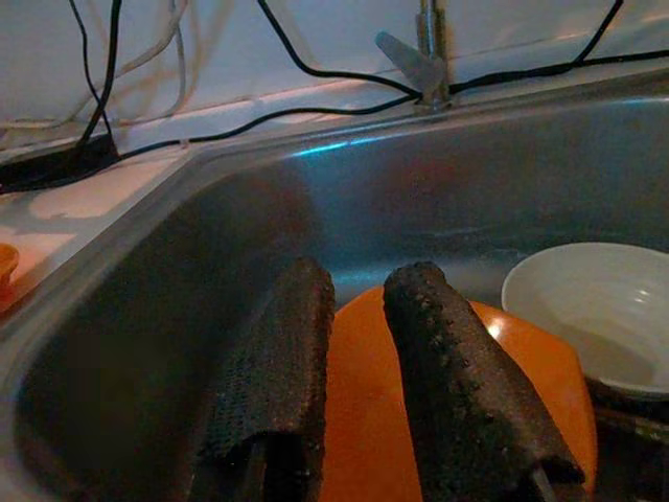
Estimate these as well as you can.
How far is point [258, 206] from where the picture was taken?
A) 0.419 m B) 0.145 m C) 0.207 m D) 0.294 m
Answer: A)
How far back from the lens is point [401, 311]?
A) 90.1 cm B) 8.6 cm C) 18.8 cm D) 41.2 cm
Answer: B)
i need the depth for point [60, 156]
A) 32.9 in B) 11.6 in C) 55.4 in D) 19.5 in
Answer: D)
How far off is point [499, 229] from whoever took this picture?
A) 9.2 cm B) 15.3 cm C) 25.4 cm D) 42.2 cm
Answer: D)
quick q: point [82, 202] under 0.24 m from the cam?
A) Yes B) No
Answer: B)
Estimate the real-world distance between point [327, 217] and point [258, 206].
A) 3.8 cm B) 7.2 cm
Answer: B)
